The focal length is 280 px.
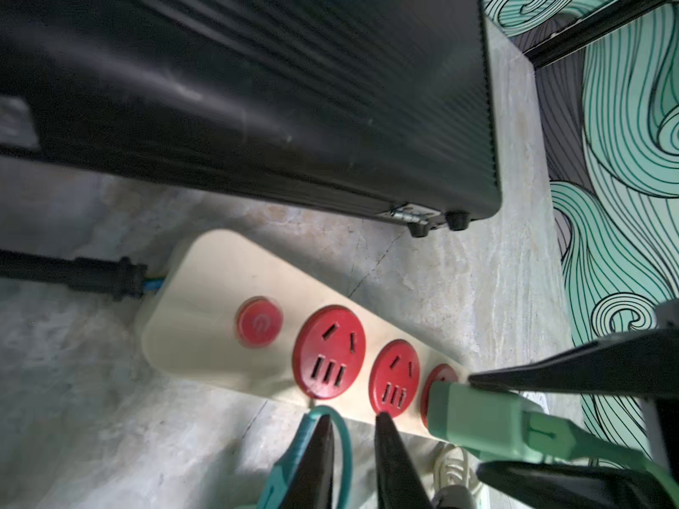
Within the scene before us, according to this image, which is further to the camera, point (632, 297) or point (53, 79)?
point (632, 297)

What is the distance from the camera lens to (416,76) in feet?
0.43

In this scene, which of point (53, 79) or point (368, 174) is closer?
point (53, 79)

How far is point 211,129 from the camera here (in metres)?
0.07

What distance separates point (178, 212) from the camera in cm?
12.0

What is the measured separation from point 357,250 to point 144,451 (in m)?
0.13

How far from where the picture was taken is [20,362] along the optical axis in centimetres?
8.9

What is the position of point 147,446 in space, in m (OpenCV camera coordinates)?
(-0.069, 0.065, 0.105)

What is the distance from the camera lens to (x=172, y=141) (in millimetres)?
78

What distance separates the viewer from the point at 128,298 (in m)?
0.11

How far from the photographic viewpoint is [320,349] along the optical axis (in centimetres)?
11.8

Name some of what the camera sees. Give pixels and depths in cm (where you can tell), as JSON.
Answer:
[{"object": "black case", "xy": [261, 110], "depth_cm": 7.8}, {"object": "teal cable", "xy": [347, 457]}, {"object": "green cable plug", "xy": [543, 436]}]

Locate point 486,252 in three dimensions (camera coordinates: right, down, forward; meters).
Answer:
(0.165, -0.002, 0.308)

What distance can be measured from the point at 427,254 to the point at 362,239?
75 millimetres

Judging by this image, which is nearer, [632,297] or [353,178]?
[353,178]

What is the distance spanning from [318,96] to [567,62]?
0.69 m

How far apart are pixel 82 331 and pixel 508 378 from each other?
0.17 metres

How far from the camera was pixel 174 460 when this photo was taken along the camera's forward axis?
11.0cm
